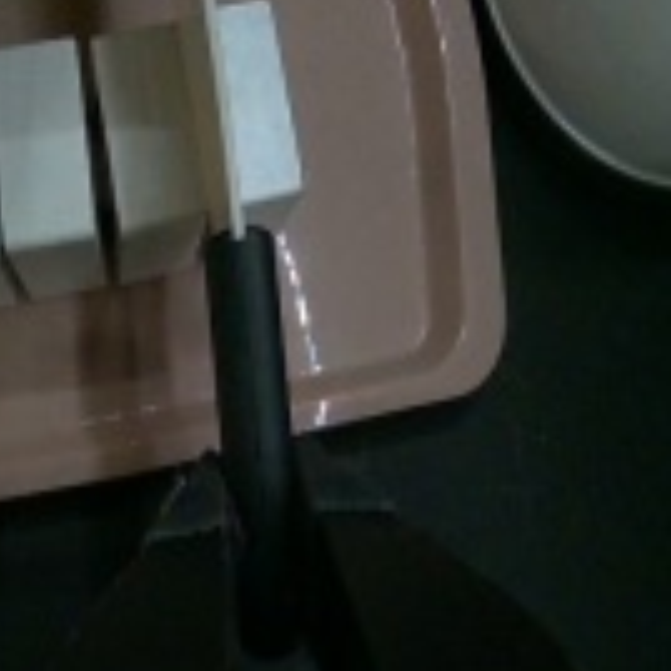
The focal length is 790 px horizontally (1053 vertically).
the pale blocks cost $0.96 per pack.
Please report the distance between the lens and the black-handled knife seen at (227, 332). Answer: Estimated at 4.8 inches.
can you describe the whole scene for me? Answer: a pinkish tray or board with rounded corners sits on a dark surface, with pale, blocky pieces on it. a blade with a black handle is held over the pieces, and the gripper's dark fingers show at the bottom. part of a pale, round dish is visible in the top right corner.
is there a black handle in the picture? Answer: yes, there's a black handle in the picture.
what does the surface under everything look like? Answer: it's a dark, nearly black surface.
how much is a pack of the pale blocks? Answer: a pack costs $0.96.
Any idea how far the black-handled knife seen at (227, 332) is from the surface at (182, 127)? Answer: Close to 2.1 inches.
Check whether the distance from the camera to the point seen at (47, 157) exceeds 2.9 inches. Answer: Yes
